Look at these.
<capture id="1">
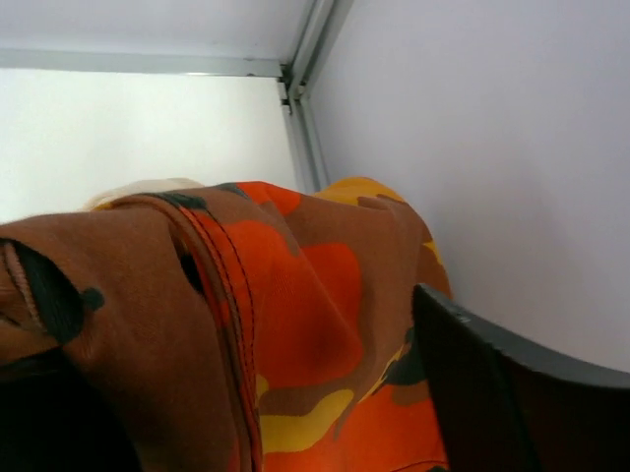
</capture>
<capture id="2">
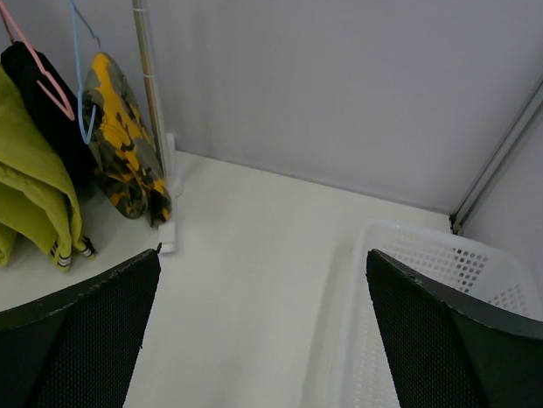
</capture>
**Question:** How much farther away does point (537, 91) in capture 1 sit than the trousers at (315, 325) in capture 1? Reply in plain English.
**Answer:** It's 2.9cm deeper.

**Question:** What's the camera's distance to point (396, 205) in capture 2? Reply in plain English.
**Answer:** It's about 76.4cm away.

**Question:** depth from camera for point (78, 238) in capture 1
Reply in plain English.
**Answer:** Somewhere near 9.9cm.

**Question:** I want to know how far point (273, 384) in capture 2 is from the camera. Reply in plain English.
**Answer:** The camera is 46.3cm from point (273, 384) in capture 2.

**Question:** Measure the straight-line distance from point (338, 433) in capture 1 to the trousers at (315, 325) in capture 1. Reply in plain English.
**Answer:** I'd say 7.1cm.

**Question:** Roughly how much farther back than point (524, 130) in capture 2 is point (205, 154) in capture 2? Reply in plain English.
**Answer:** Point (205, 154) in capture 2 sits 25.0cm further back.

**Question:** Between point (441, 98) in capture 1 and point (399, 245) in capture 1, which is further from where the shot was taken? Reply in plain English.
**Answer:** Point (441, 98) in capture 1 sits farther back.

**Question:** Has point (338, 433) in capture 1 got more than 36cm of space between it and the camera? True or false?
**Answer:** false

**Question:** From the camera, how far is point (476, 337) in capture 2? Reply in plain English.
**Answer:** Looks like 7.1cm.

